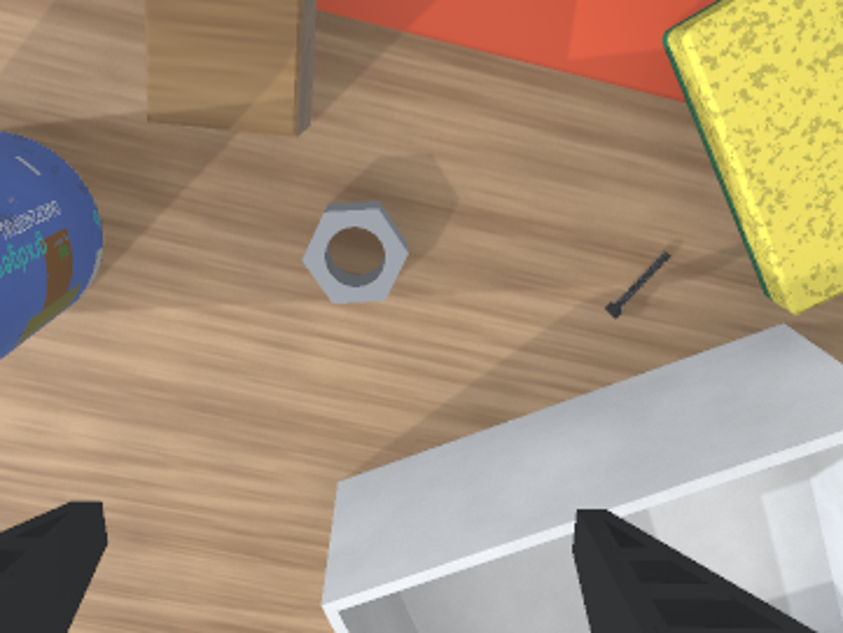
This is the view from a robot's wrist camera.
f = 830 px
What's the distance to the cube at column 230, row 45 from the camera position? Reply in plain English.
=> The camera sees the cube at column 230, row 45 at a depth of 23.7 cm.
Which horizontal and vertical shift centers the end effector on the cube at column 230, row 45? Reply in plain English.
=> Pointing the fingers straight at the cube at column 230, row 45 calls for a shift of 4.1 cm left and 6.6 cm up.
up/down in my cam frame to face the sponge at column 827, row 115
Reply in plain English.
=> In the camera picture, the vertical way to aim at the sponge at column 827, row 115 is up.
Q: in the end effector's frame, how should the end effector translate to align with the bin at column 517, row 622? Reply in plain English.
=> In the plane at right angles to the fingers, the tool must move to align with the bin at column 517, row 622 by 5.8 cm right and 16.6 cm down.
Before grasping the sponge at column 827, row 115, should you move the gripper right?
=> Yes.
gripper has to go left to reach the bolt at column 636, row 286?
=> No.
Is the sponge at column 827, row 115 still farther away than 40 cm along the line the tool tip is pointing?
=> No.
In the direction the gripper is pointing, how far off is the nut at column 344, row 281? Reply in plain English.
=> To be level with the nut at column 344, row 281, the gripper must still advance 18.1 cm.
